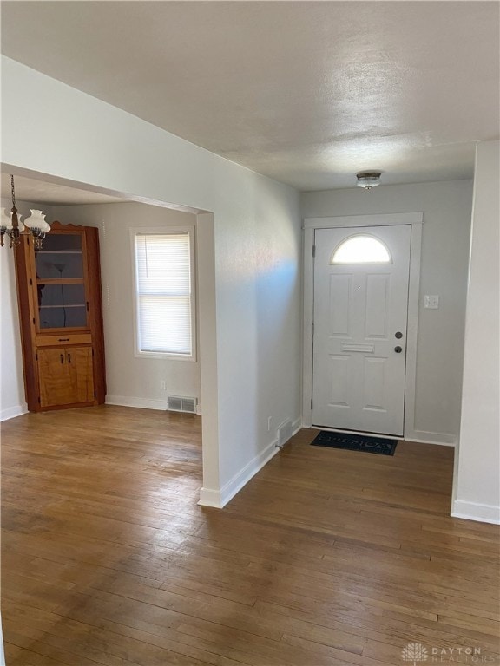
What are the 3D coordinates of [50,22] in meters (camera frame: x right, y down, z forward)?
(-0.60, -0.93, 1.41)

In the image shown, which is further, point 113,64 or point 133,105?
point 133,105

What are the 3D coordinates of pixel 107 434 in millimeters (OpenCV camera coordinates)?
(-1454, 1038, 4805)

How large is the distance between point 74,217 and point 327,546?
479 cm

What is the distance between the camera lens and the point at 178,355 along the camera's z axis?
18.1 ft

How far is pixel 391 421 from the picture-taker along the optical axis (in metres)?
4.58

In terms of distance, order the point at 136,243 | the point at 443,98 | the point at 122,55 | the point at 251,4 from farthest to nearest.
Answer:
the point at 136,243 → the point at 443,98 → the point at 122,55 → the point at 251,4

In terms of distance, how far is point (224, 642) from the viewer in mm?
2109

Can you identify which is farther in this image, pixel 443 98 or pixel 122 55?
pixel 443 98

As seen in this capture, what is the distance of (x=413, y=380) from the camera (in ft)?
14.6

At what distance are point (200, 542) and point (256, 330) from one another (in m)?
1.63

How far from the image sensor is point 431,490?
3529 millimetres

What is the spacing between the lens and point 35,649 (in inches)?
82.1

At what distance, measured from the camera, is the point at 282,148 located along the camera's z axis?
290 centimetres

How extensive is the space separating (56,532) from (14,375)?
9.73 feet

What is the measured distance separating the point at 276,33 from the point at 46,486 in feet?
11.5

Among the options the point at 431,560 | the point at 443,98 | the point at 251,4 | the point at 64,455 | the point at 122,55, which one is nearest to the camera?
the point at 251,4

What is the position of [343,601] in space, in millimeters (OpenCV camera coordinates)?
(467, 1344, 2361)

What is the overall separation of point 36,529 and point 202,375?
146 cm

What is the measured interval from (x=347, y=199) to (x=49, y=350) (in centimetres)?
372

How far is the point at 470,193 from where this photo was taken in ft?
13.4

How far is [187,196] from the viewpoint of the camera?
278 centimetres

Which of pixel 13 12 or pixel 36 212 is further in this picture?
pixel 36 212
